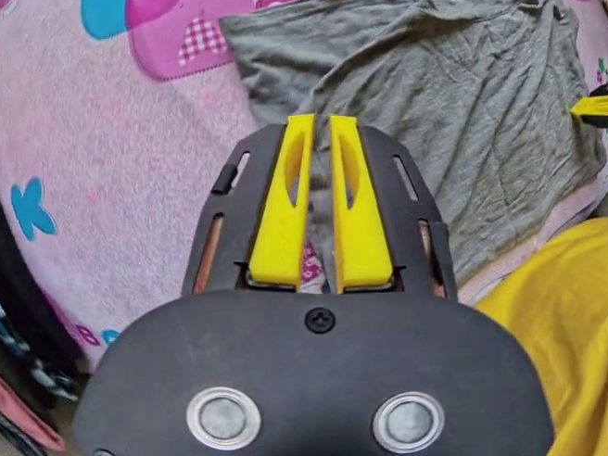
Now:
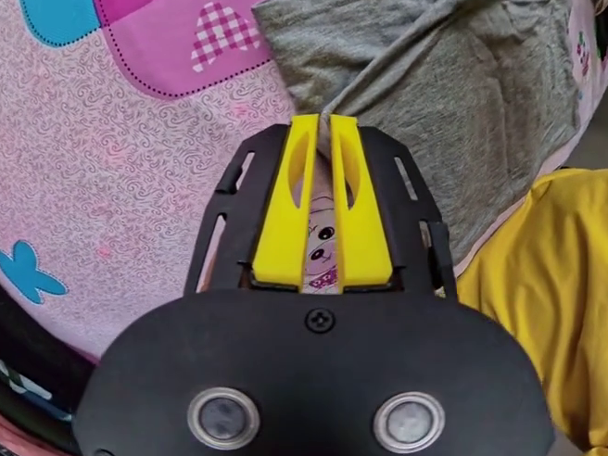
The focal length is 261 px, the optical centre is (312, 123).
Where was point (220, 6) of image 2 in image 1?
[202, 21]
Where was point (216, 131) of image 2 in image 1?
[186, 109]
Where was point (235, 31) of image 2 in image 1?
[211, 39]
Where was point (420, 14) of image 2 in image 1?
[366, 26]
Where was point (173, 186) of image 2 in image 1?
[150, 149]
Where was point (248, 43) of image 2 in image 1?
[219, 47]
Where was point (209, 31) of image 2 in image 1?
[193, 38]
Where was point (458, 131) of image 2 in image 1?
[415, 136]
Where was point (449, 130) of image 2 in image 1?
[404, 134]
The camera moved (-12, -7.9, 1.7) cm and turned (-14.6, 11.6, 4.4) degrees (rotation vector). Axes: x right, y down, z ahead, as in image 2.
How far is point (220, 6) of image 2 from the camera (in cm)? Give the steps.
Same point in image 1: (202, 21)
Lens distortion: too large to triangulate
Estimated depth ≈ 20.2 cm
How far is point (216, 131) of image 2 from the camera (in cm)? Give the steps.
Same point in image 1: (186, 109)
Lens distortion: too large to triangulate
Estimated depth ≈ 22.5 cm
